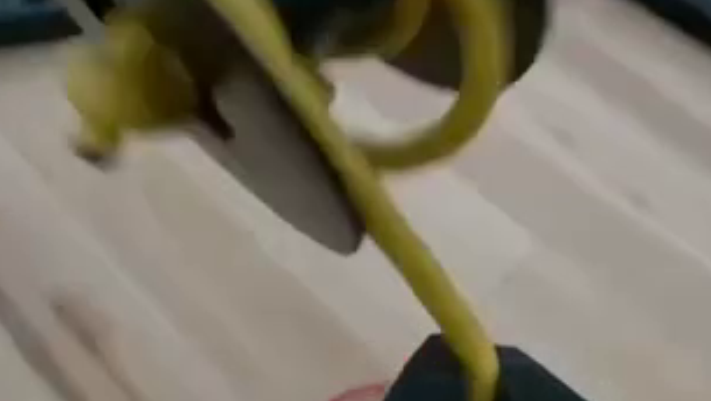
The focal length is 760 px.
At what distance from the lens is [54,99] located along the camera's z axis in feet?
1.087

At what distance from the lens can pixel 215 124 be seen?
9.3 centimetres

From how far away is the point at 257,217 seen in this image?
299mm

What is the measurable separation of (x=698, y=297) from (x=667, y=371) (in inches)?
1.60

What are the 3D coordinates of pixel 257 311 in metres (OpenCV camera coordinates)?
(-0.034, 0.040, 0.270)

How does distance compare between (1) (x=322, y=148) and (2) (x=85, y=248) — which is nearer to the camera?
(1) (x=322, y=148)

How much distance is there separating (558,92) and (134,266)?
215 millimetres

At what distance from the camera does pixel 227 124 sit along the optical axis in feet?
0.302

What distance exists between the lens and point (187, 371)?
0.829ft

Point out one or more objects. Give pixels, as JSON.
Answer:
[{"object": "yellow cord", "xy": [481, 397]}]

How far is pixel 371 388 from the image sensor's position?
25.4 cm

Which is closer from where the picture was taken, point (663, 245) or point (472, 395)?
point (472, 395)

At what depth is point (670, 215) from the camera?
32.1 centimetres

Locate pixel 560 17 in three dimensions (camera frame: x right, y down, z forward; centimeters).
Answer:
(11.2, -9.9, 41.1)

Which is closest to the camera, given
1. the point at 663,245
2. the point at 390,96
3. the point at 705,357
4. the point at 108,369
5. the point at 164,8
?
the point at 164,8

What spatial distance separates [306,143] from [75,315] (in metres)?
0.207

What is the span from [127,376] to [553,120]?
220 millimetres

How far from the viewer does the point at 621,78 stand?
0.381 meters
